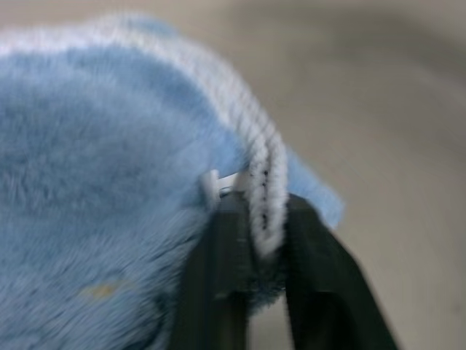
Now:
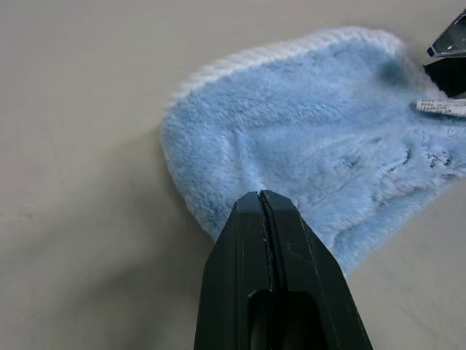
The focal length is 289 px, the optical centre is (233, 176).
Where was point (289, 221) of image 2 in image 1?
on the gripper
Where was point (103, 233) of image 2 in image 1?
out of view
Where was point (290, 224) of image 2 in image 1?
on the gripper
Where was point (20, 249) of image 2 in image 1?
out of view
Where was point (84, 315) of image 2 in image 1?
out of view
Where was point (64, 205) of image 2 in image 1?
out of view
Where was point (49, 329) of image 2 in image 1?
out of view
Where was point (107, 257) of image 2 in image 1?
out of view
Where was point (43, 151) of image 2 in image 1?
out of view
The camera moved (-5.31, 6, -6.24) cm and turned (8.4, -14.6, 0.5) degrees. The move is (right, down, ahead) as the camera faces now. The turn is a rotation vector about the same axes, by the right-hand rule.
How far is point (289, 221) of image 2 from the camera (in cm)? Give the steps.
In image 1: it moves with the camera, so can't triangulate
Depth by eye ~ 7.3 cm
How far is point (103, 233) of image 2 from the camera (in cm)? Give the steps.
In image 1: out of view, so can't triangulate
Depth by eye ~ 13.0 cm
